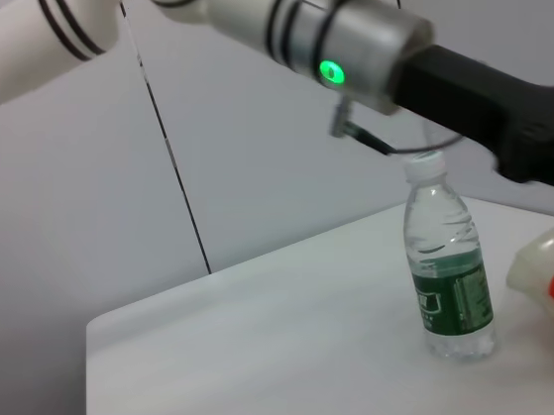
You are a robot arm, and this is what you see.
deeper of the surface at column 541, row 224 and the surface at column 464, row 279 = surface at column 541, row 224
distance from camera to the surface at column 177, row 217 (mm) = 896
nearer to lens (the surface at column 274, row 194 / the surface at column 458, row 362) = surface at column 458, row 362
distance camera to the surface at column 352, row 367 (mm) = 549
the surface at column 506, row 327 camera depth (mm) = 545
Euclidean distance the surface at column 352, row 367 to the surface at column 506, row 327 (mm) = 146
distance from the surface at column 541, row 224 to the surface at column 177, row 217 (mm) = 502
